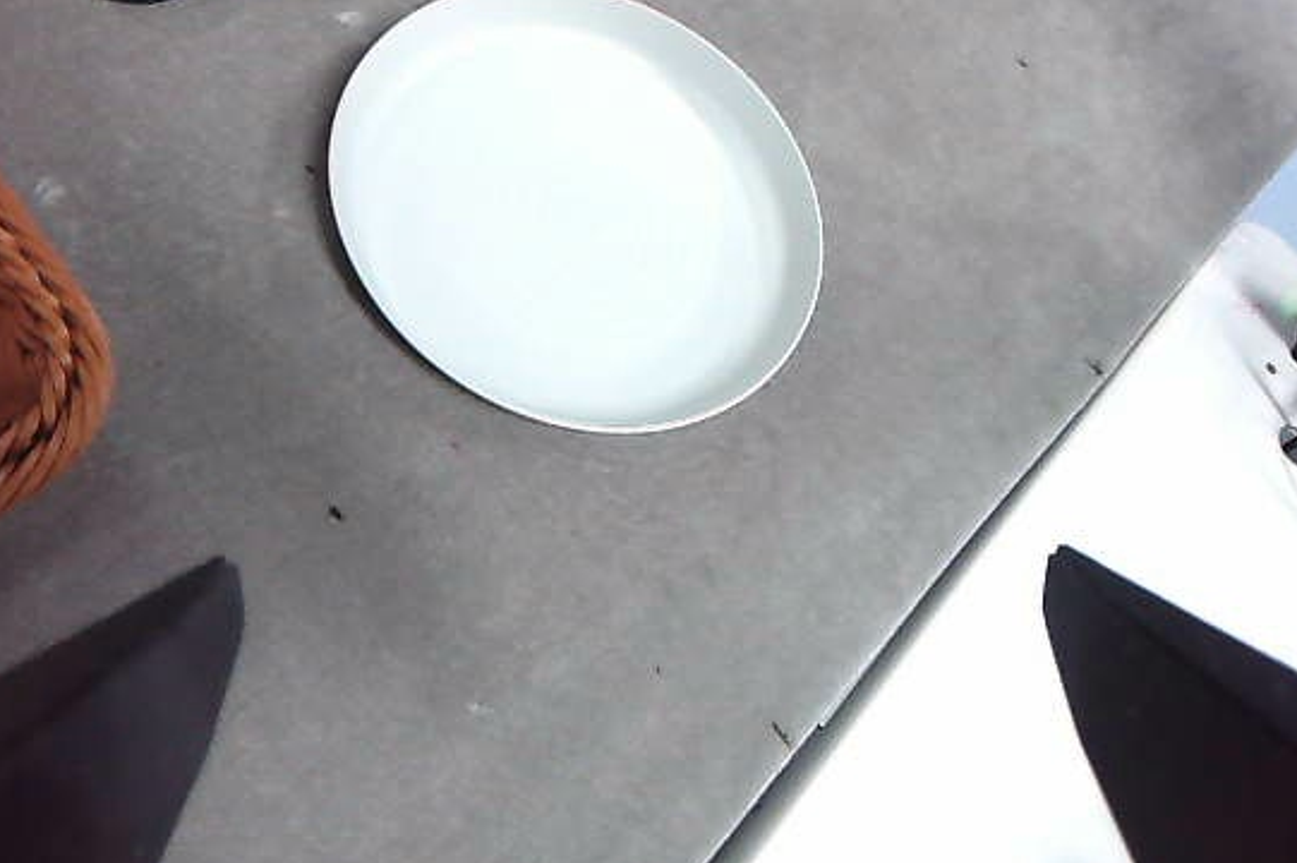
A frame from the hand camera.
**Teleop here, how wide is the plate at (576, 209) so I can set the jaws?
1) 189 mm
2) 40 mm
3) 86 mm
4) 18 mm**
1) 189 mm

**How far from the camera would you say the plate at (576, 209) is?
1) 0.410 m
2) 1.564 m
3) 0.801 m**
1) 0.410 m

